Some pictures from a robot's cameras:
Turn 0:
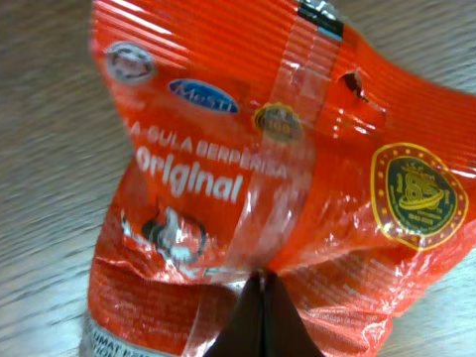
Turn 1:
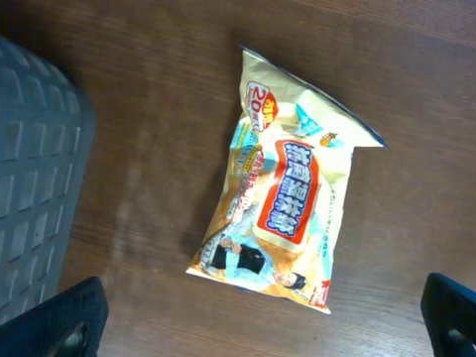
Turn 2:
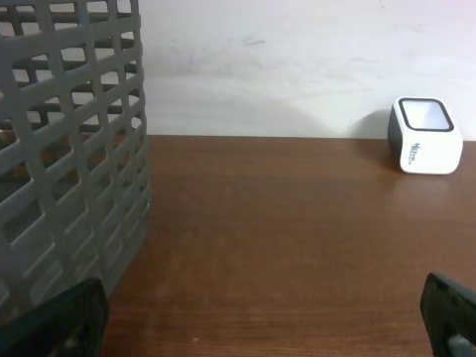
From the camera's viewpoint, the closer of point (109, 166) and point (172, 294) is point (109, 166).
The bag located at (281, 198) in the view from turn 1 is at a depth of 10.7 inches.
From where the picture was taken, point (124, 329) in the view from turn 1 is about 13.5 inches away.
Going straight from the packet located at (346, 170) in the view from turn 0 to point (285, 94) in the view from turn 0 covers 1.0 inches.
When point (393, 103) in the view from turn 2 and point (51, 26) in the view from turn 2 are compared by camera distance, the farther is point (393, 103) in the view from turn 2.
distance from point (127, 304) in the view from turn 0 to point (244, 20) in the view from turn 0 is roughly 3.3 inches
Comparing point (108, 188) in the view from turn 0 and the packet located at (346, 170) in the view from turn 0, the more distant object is point (108, 188) in the view from turn 0.
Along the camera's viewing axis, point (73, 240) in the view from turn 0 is 4.5 inches out.
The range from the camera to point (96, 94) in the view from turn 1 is 12.6 inches.
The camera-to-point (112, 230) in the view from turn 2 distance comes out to 11.1 inches.
